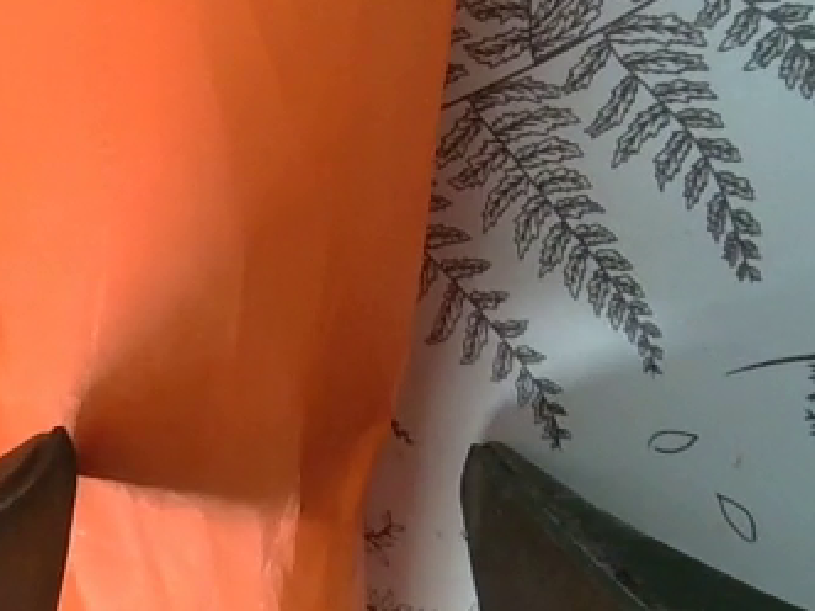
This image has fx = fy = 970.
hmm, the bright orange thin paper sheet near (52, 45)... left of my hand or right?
Left.
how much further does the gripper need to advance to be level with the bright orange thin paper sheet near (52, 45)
Approximately 4.8 centimeters.
